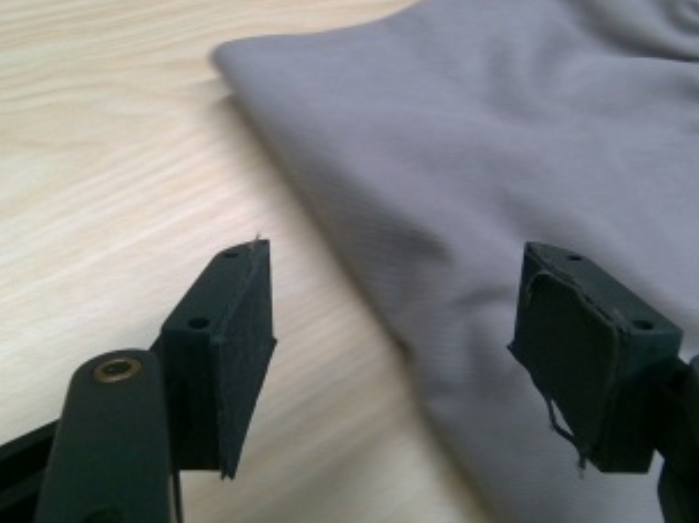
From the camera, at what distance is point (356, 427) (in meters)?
0.122

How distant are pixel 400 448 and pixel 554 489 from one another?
0.123ft

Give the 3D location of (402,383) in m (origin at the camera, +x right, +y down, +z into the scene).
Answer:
(0.014, 0.032, 0.130)

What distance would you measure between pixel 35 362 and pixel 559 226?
0.139 m

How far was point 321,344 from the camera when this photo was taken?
13.1cm

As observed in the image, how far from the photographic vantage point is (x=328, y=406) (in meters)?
0.123

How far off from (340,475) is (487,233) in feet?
0.230

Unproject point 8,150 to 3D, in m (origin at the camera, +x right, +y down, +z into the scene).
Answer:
(-0.096, -0.031, 0.140)

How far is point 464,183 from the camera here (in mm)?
144

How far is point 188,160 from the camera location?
0.150m

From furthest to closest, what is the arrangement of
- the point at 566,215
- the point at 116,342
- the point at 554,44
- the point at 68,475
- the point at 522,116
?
the point at 554,44, the point at 522,116, the point at 566,215, the point at 116,342, the point at 68,475

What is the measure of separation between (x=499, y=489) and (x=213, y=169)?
11.5 cm

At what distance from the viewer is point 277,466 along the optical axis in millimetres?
115

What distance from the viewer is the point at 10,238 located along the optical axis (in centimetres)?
12.8

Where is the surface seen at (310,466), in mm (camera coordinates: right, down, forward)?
(-9, 47, 116)

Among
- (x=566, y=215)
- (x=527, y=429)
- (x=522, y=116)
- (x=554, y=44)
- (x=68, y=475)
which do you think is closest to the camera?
(x=68, y=475)

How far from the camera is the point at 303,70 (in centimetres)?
15.2

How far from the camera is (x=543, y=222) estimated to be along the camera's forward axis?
14.2 cm

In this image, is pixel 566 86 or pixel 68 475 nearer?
pixel 68 475

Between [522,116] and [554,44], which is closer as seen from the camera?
[522,116]

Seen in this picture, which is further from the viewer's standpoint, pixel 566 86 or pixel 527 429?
pixel 566 86

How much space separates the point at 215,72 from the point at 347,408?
0.395 feet

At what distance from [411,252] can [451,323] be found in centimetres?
2.5
